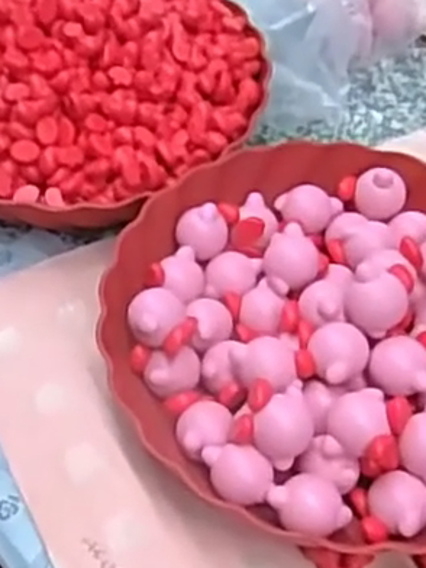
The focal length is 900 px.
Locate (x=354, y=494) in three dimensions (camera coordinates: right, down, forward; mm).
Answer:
(67, 102, 435)

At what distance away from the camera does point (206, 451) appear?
426 mm

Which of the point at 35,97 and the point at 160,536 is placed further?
the point at 35,97

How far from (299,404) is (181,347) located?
0.224 feet

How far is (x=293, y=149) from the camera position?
53.1 cm

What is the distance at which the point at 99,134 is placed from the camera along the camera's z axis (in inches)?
20.16

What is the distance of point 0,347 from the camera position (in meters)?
0.48

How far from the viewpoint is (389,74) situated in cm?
65.6

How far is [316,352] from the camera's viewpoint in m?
0.44

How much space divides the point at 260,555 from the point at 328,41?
34.4cm

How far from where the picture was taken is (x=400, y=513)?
1.355ft

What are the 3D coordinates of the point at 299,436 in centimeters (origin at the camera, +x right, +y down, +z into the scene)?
(3.9, 7.1, 41.7)

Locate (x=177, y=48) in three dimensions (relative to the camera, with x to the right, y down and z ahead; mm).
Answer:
(-23, -147, 563)

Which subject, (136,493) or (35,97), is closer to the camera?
(136,493)

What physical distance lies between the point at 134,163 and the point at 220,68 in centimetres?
9.8

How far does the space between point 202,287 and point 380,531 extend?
16.1cm

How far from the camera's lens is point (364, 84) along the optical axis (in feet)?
2.13

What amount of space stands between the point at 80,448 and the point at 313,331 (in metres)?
0.13

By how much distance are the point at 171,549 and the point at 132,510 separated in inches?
1.05

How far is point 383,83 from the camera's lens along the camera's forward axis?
0.65m
